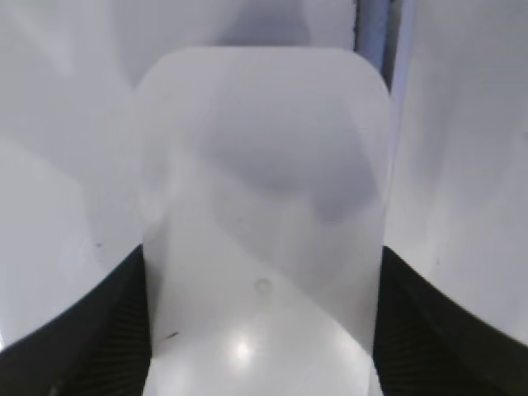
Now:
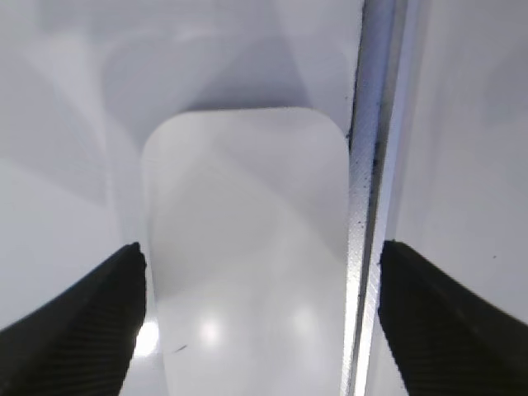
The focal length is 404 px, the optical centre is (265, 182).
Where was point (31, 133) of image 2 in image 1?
out of view
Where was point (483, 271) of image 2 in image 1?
[506, 159]
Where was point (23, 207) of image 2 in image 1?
out of view
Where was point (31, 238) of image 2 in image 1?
[3, 105]
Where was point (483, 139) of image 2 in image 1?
out of view
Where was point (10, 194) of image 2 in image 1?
out of view
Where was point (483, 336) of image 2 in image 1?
on the gripper
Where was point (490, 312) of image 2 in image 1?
on the gripper
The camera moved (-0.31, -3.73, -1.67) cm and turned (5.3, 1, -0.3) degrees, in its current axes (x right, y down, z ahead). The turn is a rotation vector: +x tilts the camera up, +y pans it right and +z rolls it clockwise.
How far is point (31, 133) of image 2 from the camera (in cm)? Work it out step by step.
Same point in image 1: out of view, so can't triangulate
Depth by eye ≈ 15.0 cm
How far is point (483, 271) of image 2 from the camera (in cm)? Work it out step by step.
Same point in image 1: (506, 159)
Lens distortion: small
Without the rotation = (506, 159) rotated by (-5.3, -1, 0.3) degrees = (496, 198)
Shift in y = 198 − 271 = -73 px
Pixels from centre = 198 − 182 = 16 px
Depth = (focal length × move down − pixels from centre × move ahead) / shift = (404 × (-3.73) − 16 × (-1.67)) / (-73) = (-1506.92 − (-26.72)) / (-73) = -1480.2 / (-73) = 20.3 cm
